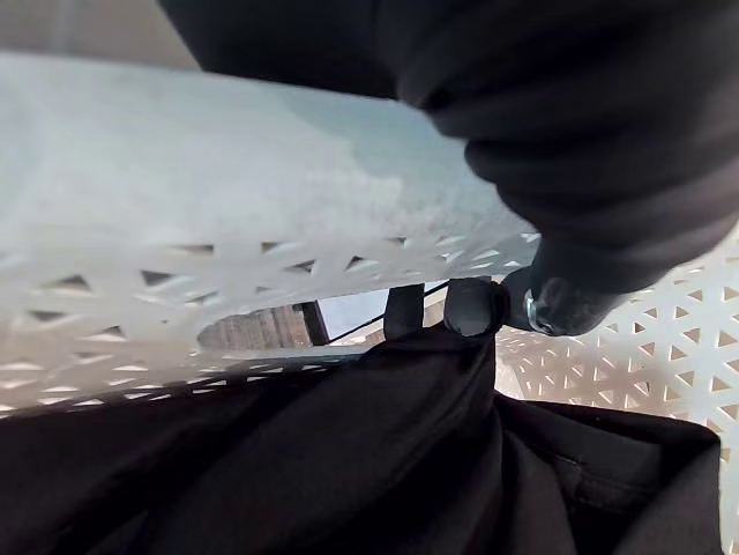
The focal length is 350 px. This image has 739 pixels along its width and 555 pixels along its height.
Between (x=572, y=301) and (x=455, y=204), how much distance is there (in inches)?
1.22

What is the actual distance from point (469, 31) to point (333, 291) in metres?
0.05

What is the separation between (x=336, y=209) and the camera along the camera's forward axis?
0.200 ft

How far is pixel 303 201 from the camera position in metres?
0.06

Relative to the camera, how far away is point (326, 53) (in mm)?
51

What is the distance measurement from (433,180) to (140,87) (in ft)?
0.15

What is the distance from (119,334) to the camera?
6.1cm

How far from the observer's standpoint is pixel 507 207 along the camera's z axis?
2.73 inches

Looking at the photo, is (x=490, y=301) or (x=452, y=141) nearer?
(x=452, y=141)

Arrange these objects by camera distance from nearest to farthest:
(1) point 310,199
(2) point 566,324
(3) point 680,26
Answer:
(3) point 680,26
(1) point 310,199
(2) point 566,324

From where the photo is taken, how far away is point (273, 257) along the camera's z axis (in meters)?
0.06

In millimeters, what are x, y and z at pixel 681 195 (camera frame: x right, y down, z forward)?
(52, -16, 61)

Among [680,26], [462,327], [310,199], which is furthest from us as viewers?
[462,327]

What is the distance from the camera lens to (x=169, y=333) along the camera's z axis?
0.215ft

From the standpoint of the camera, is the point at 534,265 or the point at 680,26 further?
the point at 534,265

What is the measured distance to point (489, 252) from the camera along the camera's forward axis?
0.08 meters

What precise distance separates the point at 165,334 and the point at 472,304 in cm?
7.6

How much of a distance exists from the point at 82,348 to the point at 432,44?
2.89 inches

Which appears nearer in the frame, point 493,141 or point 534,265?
point 493,141

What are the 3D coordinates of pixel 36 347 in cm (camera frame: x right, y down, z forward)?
(-5.4, 0.9, 5.5)

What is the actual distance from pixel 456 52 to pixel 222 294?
0.05m

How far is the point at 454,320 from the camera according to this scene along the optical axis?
0.342ft

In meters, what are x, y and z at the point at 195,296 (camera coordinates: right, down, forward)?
(-0.033, 0.001, 0.062)
